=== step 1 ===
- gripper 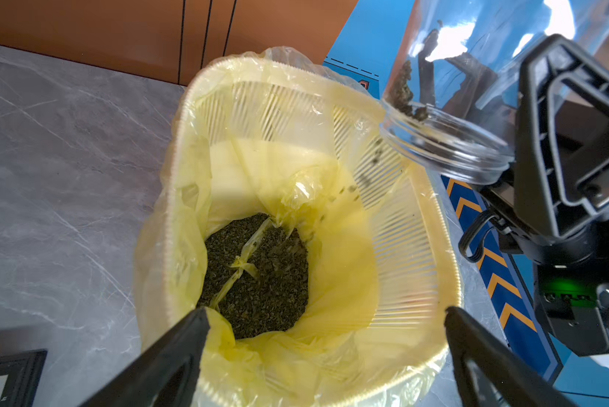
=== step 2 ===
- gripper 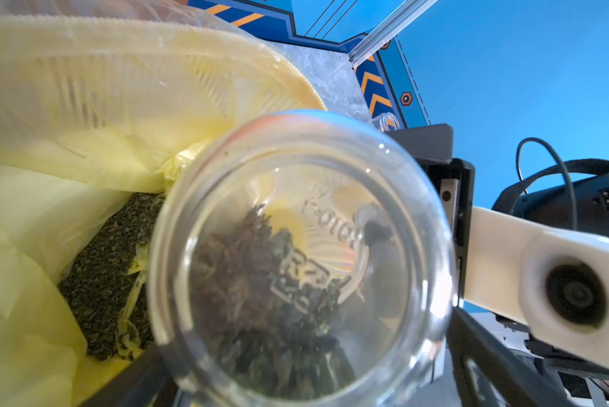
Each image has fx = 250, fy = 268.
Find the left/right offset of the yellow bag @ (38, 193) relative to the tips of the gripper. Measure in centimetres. 23.1 to the left
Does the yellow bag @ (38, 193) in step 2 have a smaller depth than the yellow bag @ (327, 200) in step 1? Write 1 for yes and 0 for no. 1
